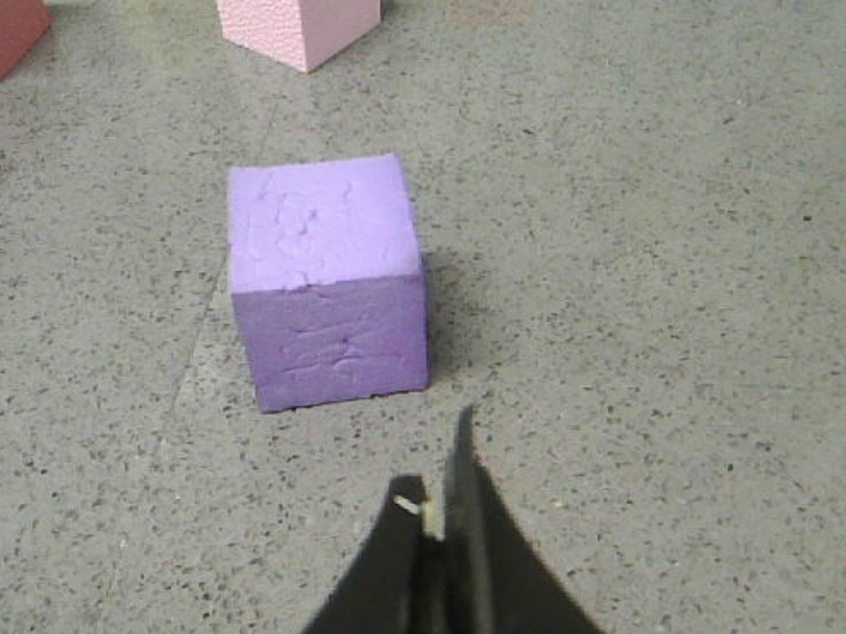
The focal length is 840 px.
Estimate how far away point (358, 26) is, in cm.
45.2
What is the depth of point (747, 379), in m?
0.30
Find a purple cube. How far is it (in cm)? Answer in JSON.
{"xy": [326, 269], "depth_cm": 25.5}
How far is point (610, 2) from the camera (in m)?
0.48
